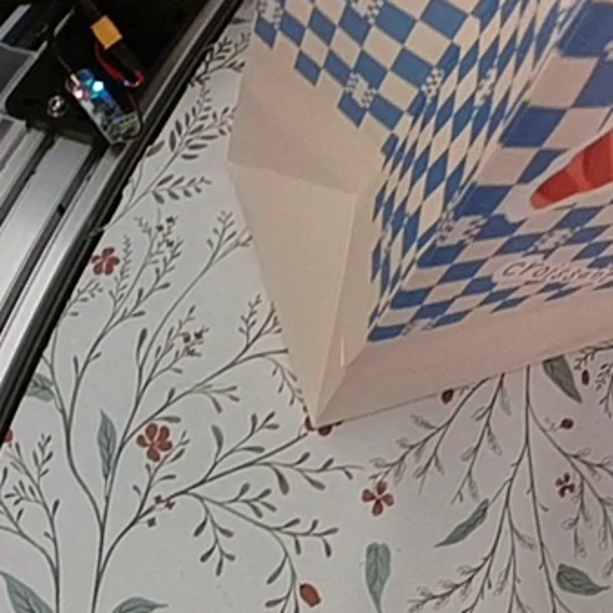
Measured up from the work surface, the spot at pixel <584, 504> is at 0.0 cm.
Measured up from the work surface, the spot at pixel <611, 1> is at 22.4 cm.
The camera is 27.3 cm above the work surface.
